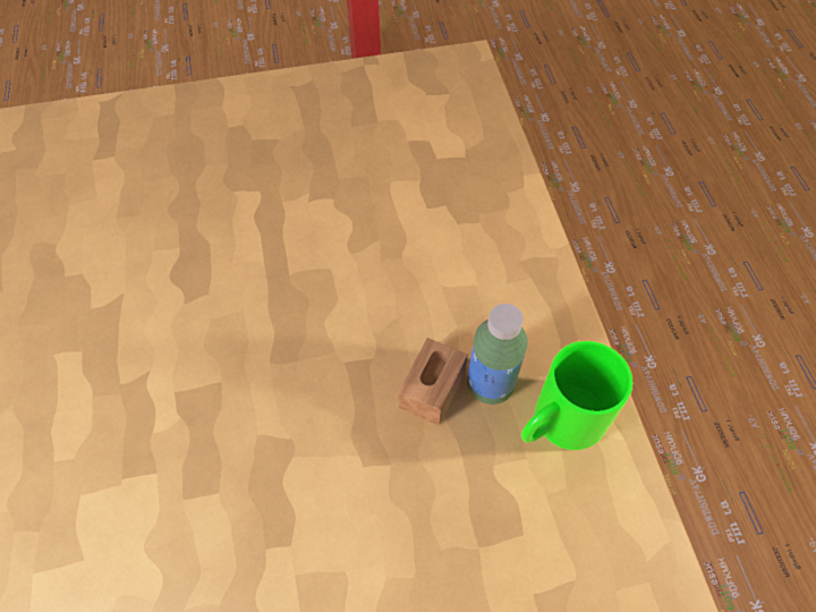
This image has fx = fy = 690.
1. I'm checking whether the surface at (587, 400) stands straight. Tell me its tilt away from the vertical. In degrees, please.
89 deg
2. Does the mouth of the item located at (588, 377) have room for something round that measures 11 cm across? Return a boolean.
false
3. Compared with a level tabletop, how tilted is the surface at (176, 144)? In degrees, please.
0 deg
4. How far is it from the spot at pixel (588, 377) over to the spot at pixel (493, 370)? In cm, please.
12 cm
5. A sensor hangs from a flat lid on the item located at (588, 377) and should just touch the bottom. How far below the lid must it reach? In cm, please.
9 cm
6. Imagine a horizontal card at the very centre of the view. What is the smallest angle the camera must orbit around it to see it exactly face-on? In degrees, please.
31 deg
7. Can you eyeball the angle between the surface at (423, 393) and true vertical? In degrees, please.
89 deg
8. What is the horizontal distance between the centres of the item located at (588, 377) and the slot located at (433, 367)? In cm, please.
15 cm
